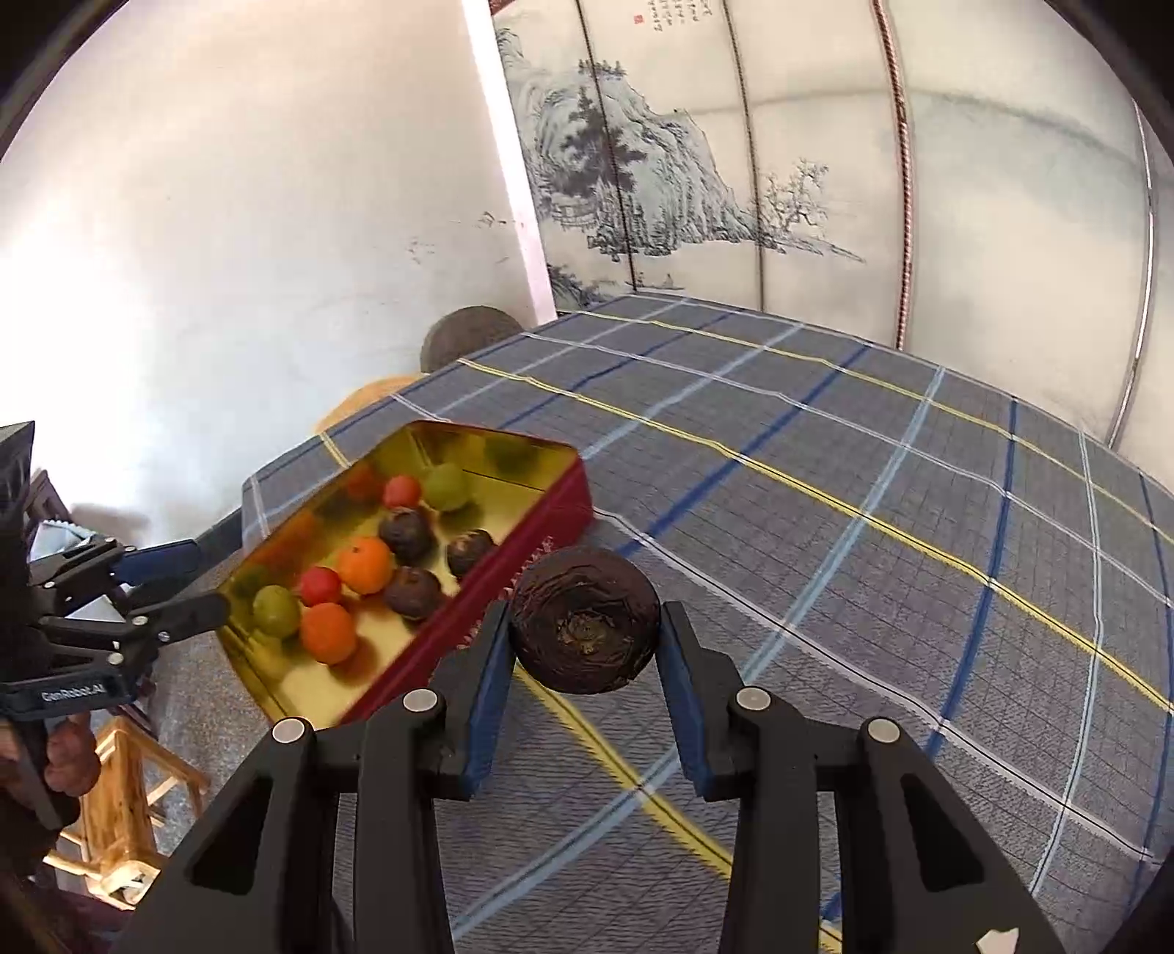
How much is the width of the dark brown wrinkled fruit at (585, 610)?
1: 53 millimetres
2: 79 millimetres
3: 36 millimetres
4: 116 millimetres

3

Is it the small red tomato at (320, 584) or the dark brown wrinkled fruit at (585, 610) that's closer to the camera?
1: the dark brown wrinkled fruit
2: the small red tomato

1

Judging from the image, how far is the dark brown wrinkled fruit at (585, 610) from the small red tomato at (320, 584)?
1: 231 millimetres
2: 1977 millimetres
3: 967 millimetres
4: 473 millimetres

1

